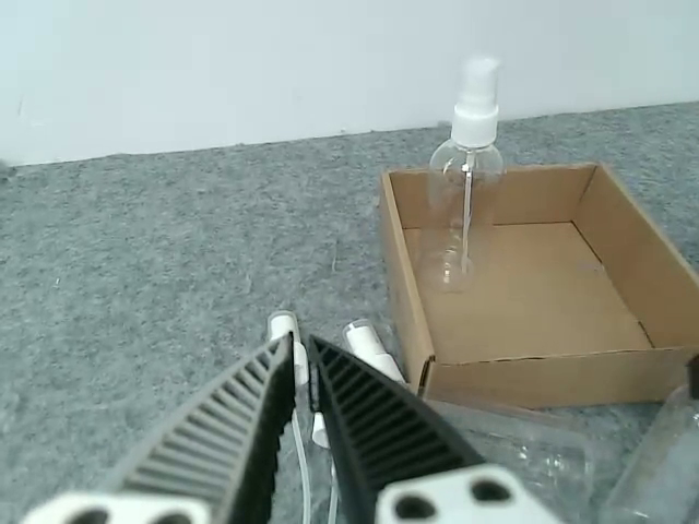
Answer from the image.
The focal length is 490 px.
1. Report the depth value at the surface at [599, 313]. Use centimeters.
approximately 37.5 centimeters
2. distance camera the surface at [58, 347]
Use centimeters.
approximately 35.1 centimeters
3. How far back from the lens is the surface at [660, 307] in centimeters?
approximately 34.1 centimeters
